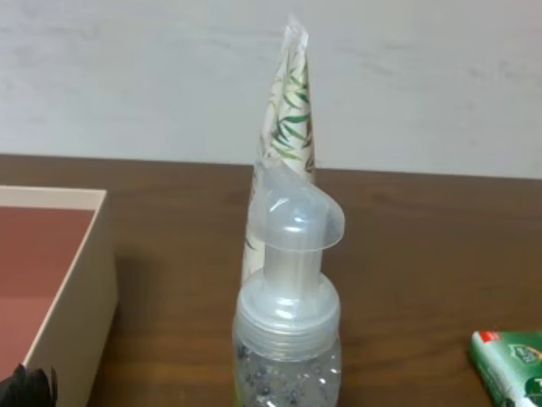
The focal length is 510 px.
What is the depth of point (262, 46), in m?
0.54
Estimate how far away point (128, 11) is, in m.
0.51
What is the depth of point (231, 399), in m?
0.31
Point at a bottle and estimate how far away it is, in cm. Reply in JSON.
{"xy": [285, 325], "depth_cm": 18.4}
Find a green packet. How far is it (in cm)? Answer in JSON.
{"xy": [520, 365], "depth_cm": 31.6}
